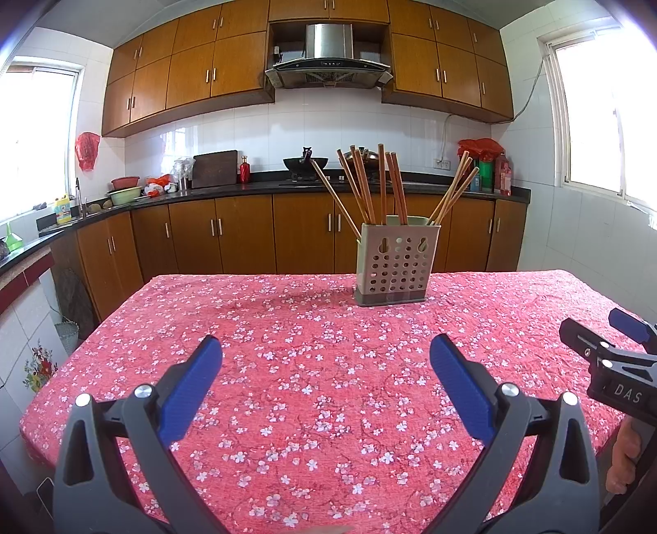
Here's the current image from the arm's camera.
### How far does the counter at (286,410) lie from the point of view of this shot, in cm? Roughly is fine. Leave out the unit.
23

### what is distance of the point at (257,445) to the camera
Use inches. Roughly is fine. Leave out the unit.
7

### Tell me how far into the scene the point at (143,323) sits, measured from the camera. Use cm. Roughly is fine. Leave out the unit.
34

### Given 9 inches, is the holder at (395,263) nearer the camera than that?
No

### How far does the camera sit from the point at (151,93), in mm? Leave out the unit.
1297

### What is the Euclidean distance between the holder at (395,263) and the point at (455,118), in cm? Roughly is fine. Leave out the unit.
221

